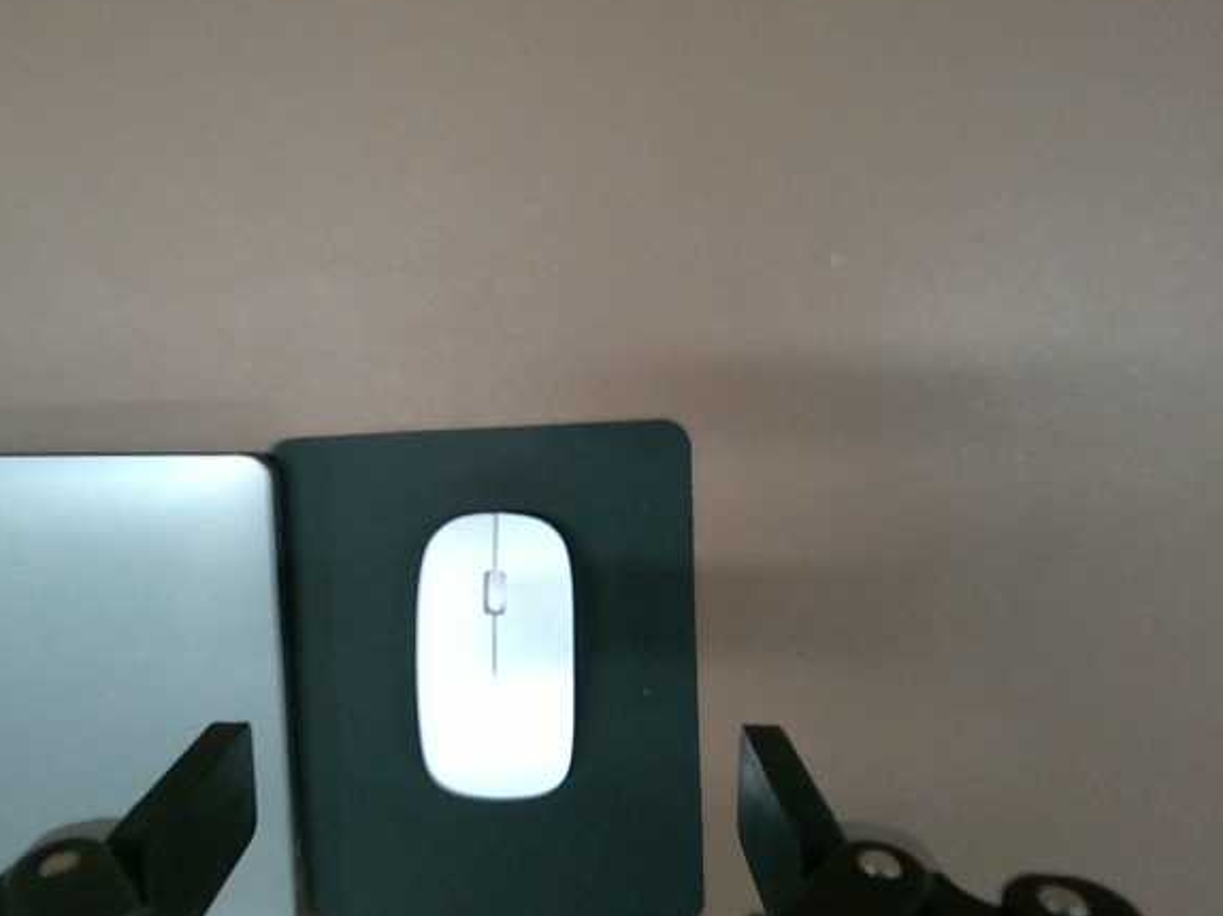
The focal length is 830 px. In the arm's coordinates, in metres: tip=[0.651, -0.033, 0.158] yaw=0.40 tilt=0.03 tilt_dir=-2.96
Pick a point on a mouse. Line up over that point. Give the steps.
Mouse: pixel (493, 650)
Going straight down, the gripper lands at: (531, 594)
Error right in the image: about -0.014 m
Error up in the image: about -0.021 m
Image right, in the arm's axes = (cos(yaw), sin(yaw)) = (cos(0.40), sin(0.40)) = (0.921, 0.389)
Image up, in the arm's axes = (-sin(yaw), cos(yaw)) = (-0.389, 0.921)
Move = error right * image right + error up * image up = -0.014 * (0.921, 0.389) + (-0.021) * (-0.389, 0.921) = (-0.005, -0.025) m
Goal = tip + move = (0.651, -0.033) + (-0.005, -0.025) = (0.646, -0.058) m
Length of the move = sqrt((-0.005)^2 + (-0.025)^2) = 0.025 m
Lined up already (within 0.02 m)? 0.025 >= 0.02, so no
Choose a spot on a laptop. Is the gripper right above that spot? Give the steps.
Laptop: pixel (62, 638)
Going straight down, the gripper lands at: (531, 594)
Error right in the image: about -0.182 m
Error up in the image: about -0.017 m
Image right, in the arm's axes = (cos(yaw), sin(yaw)) = (cos(0.40), sin(0.40)) = (0.921, 0.389)
Image up, in the arm's axes = (-sin(yaw), cos(yaw)) = (-0.389, 0.921)
Move = error right * image right + error up * image up = -0.182 * (0.921, 0.389) + (-0.017) * (-0.389, 0.921) = (-0.161, -0.086) m
Goal = tip + move = (0.651, -0.033) + (-0.161, -0.086) = (0.490, -0.119) m
Length of the move = sqrt((-0.161)^2 + (-0.086)^2) = 0.183 m
Lined up (within 0.02 m)? 0.183 >= 0.02, so no
